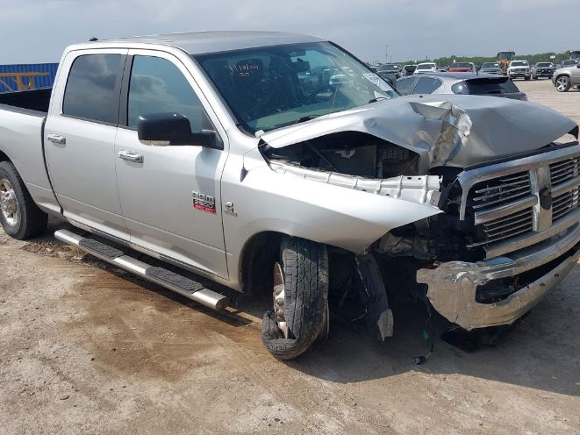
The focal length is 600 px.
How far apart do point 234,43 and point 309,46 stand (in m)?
0.70

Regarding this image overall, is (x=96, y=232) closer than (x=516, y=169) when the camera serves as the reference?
No

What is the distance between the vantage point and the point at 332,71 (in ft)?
15.5

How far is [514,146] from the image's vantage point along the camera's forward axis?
359cm

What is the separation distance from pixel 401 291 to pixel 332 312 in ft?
1.63

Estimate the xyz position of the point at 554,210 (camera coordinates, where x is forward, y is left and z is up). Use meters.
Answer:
(3.85, -1.70, 0.04)

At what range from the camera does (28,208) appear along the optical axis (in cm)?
629

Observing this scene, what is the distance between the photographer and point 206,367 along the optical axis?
3871 millimetres

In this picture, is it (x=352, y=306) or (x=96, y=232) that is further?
(x=96, y=232)

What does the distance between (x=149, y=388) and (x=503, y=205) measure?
2.37 metres

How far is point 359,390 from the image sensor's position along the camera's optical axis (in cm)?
354

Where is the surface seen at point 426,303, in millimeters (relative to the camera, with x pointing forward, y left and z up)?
(3815, -865, -549)

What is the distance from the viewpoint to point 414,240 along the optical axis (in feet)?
11.2

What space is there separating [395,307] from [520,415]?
4.43 ft

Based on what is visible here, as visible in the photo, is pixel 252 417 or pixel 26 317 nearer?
pixel 252 417

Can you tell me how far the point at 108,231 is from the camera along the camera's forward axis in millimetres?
5140

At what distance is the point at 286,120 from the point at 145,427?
6.90 ft

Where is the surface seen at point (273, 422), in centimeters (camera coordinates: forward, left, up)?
(327, 9, -112)

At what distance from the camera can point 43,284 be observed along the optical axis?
538cm

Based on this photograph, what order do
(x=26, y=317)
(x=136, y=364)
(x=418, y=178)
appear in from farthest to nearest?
1. (x=26, y=317)
2. (x=136, y=364)
3. (x=418, y=178)

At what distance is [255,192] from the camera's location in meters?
3.66

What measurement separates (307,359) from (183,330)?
1.05m

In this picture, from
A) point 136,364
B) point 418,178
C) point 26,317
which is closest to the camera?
point 418,178
